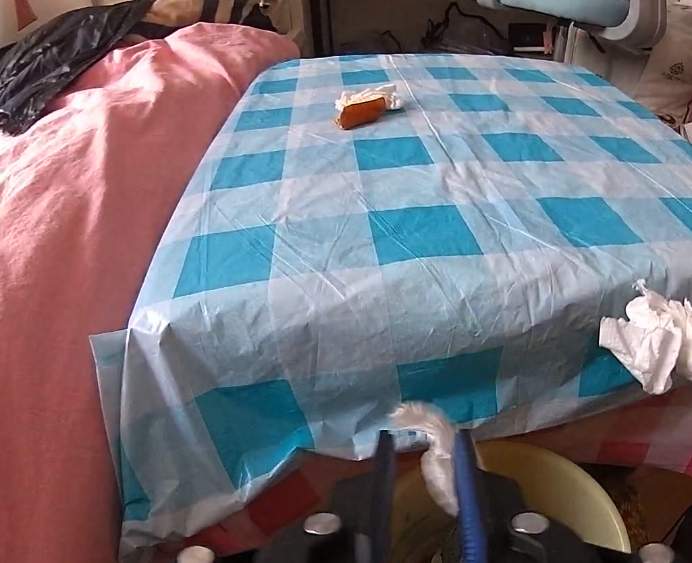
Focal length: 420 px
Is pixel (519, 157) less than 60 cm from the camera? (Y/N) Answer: Y
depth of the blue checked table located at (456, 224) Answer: Approx. 23.2 cm
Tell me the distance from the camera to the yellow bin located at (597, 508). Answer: Approx. 25.2 cm
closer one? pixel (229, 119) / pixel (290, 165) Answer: Pixel (290, 165)
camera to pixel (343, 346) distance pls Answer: Approx. 19.6 cm
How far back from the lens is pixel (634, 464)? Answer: Approx. 33.0 cm
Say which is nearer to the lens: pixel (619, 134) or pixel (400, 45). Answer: Pixel (619, 134)
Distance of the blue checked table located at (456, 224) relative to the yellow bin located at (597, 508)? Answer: Approx. 25.4 cm
